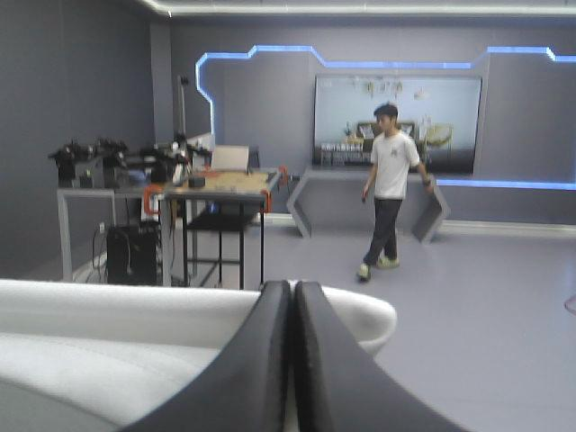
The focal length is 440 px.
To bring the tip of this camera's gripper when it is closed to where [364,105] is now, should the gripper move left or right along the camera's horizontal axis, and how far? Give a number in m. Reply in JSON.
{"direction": "right", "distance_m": 0.668}

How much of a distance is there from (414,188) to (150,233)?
2.44 m

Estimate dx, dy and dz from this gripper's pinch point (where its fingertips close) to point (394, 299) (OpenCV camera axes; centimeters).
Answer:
(68.5, 63.3, 272.4)

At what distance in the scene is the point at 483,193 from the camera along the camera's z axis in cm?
404.4

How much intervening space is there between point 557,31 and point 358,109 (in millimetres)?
1772

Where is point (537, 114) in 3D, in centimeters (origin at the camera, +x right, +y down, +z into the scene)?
(215.4, -69.0, 385.7)

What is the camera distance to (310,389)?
0.07 meters

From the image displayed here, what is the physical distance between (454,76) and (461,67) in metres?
0.10

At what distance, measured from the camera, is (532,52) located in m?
3.80

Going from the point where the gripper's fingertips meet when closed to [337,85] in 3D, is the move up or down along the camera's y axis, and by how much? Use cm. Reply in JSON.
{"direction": "up", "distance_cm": 98.0}

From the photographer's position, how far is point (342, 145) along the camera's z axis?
3860mm

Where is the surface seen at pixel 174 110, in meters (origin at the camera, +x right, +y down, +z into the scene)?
(-1.043, -0.784, 4.120)

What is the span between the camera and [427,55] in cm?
386.2

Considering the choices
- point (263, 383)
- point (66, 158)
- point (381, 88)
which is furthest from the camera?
point (381, 88)

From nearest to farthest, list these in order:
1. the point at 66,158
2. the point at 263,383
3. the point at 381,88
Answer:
the point at 263,383
the point at 66,158
the point at 381,88

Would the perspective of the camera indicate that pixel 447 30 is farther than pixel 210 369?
Yes

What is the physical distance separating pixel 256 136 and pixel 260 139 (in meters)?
0.05

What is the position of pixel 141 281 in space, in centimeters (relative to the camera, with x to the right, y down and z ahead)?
(-80.6, 47.9, 247.9)

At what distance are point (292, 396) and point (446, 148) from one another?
13.104ft

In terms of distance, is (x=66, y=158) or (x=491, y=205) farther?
(x=491, y=205)

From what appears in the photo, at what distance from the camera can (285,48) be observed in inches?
155.29

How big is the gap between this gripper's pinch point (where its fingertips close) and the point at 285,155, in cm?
395.0

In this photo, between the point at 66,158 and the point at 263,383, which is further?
the point at 66,158

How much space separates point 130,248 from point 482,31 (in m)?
3.32

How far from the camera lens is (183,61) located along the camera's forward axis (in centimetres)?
406.4

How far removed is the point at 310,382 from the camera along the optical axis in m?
0.08

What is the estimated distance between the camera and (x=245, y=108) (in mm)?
4034
